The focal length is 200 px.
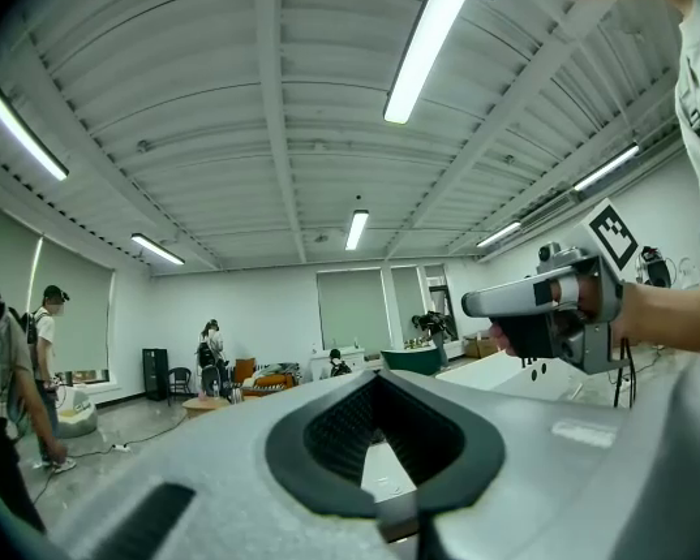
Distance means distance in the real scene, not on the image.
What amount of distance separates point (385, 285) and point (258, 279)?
115.27 inches

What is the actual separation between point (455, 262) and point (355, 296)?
2854 mm

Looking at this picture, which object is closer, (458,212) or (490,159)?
(490,159)

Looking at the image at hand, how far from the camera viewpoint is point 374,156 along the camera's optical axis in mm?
1878

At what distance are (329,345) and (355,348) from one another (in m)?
0.593

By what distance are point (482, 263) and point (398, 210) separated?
366.3 cm

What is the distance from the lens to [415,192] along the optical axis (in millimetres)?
2536

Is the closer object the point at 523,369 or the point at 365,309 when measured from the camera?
the point at 523,369

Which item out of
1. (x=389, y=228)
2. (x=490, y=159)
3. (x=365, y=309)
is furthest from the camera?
(x=365, y=309)

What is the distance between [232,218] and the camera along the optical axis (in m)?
2.664

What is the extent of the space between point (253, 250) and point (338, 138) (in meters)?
2.947

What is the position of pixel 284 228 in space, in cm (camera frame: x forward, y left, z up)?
(319.0, 109.8, 85.6)

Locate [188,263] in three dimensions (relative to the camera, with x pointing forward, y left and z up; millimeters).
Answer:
(3748, 3578, 337)

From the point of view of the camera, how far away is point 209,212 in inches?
95.85

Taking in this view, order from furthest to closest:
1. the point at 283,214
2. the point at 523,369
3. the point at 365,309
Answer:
the point at 365,309
the point at 283,214
the point at 523,369

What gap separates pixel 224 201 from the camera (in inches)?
89.50

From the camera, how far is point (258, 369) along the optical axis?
366.8 cm

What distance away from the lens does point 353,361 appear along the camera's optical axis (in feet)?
12.153

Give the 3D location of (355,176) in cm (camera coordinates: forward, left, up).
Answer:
(218.4, -4.7, 123.7)

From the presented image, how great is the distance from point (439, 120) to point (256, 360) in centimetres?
484.7

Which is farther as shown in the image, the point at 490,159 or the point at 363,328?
the point at 363,328

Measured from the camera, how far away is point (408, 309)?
466.9 centimetres

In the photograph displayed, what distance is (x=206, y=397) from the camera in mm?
2111
